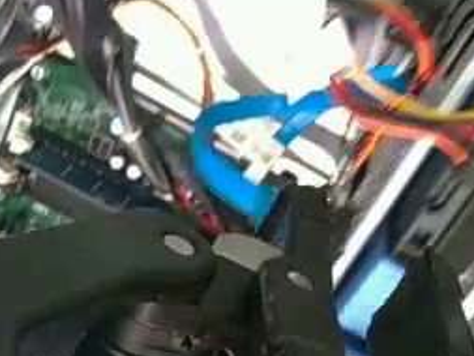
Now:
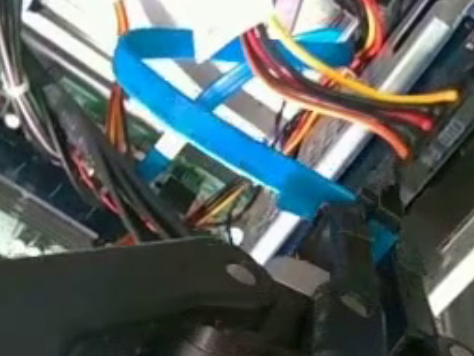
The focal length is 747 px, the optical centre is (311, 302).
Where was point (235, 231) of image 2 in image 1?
hidden
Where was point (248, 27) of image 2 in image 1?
[332, 74]
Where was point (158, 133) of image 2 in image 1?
[245, 165]
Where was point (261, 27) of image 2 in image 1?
[341, 73]
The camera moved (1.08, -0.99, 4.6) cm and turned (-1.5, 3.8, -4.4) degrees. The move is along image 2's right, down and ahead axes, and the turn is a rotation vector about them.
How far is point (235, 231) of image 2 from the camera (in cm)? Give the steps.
Match in image 1: hidden, so can't triangulate
Depth ≈ 26.7 cm
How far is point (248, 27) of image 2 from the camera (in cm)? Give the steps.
Match in image 1: (332, 74)
Lens distortion: small
With the camera's turn undone = (332, 74) rotated by (1.5, -3.8, 4.4) degrees = (301, 53)
Disparity in x = 301 − 248 = 53 px
Pixels from centre = 301 − 311 = -10 px
Depth = (focal length × move right − pixels from centre × move ahead) / disparity = (747 × 1.08 − (-10) × 4.6) / 53 = (806.76 − (-46)) / 53 = 852.76 / 53 = 16.1 cm
